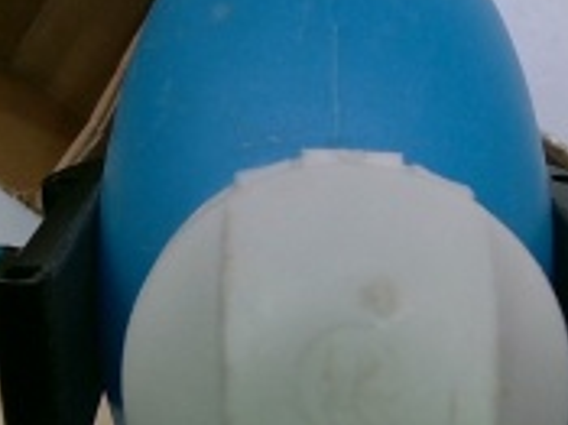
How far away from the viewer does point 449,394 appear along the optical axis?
54 millimetres

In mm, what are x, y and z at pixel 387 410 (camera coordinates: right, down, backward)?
(8, 15, -54)

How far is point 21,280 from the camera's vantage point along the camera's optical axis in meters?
0.074

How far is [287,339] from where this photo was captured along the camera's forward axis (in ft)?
0.179

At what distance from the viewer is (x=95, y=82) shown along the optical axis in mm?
353

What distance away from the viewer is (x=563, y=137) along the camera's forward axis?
349 mm

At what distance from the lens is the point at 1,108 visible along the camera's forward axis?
0.268 metres

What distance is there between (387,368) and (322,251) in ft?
0.034

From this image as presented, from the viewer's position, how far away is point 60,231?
0.274 feet

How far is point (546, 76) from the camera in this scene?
0.346 metres

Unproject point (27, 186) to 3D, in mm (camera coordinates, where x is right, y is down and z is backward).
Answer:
(-78, -8, -210)

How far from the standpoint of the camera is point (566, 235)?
90 mm

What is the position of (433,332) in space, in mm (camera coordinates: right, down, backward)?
(11, 9, -55)
